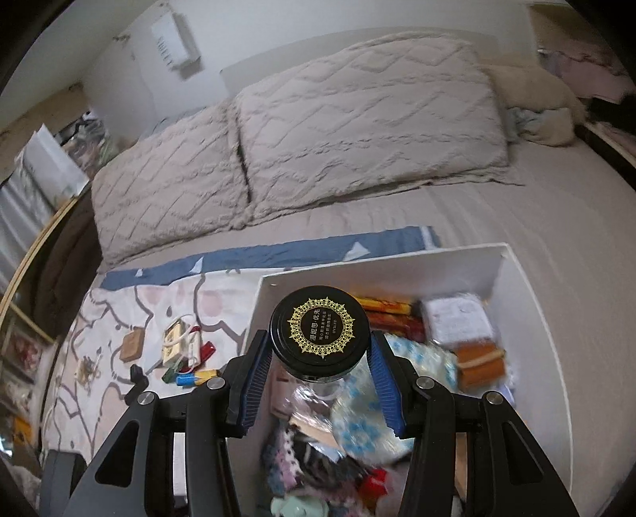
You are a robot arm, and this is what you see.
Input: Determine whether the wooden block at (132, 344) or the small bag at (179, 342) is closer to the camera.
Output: Between the wooden block at (132, 344) and the small bag at (179, 342), the one closer to the camera is the small bag.
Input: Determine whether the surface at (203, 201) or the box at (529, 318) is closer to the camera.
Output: Between the surface at (203, 201) and the box at (529, 318), the one closer to the camera is the box at (529, 318).
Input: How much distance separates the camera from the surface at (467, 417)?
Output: From the lens, the surface at (467, 417) is about 6.1cm away.
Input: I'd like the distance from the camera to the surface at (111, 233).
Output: Looking through the camera, the surface at (111, 233) is about 60.7cm away.
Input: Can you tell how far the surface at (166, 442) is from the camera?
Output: The distance from the camera to the surface at (166, 442) is 5.5cm.
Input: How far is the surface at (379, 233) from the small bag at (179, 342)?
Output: The distance of the surface at (379, 233) from the small bag at (179, 342) is about 36.9cm.
